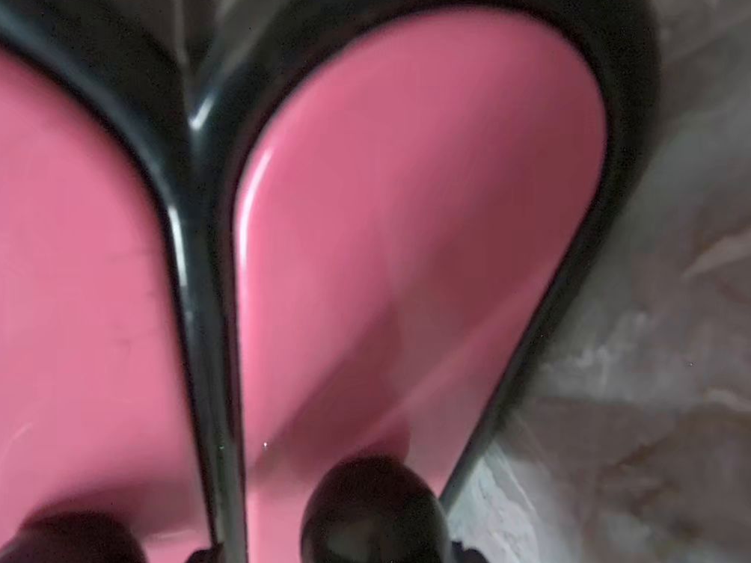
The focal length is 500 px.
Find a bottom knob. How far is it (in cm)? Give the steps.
Position in the image: (372, 544)
Edges: (301, 550), (442, 540)
Span in pixels = sqrt((442 - 301)^2 + (550 - 540)^2) = 141 px
True span: about 2.6 cm
Distance = focal length * true span / span in pixels = 500 * 2.6 / 141 = 9.2 cm
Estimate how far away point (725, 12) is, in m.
0.060
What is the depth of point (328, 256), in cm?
6.6
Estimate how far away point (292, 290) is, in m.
0.069
